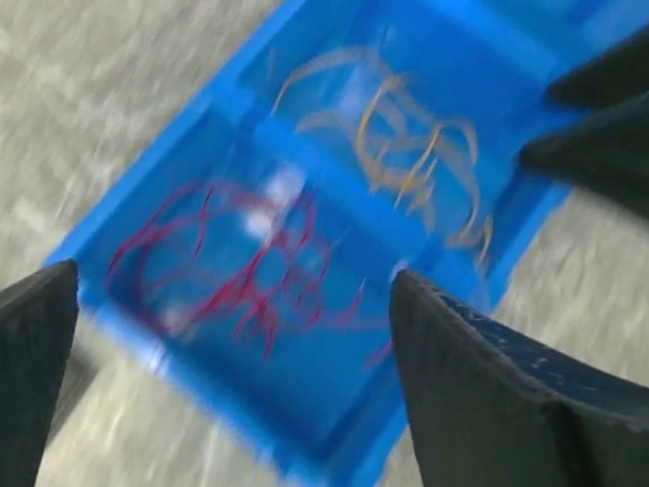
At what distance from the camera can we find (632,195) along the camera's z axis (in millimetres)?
259

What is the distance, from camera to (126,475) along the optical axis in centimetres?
41.3

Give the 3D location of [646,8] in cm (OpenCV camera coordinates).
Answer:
(25.4, -18.6, 49.1)

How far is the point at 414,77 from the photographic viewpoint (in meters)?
0.481

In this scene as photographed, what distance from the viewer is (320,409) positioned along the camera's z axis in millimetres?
445

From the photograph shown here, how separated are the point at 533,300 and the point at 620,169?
0.836 ft

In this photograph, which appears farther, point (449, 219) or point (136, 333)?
point (449, 219)

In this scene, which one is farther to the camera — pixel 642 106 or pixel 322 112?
pixel 322 112

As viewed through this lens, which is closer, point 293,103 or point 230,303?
point 230,303

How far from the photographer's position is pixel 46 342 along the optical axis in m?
0.123

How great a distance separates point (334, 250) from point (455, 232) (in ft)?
0.347

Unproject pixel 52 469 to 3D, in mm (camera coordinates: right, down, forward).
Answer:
(-188, 157, 404)

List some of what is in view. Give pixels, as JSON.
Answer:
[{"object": "red cables", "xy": [244, 265]}]

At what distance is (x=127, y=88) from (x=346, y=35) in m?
0.183

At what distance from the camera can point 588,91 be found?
0.299 metres

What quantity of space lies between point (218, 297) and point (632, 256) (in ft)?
1.111

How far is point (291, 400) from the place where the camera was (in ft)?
1.449

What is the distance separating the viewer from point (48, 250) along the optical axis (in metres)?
0.429
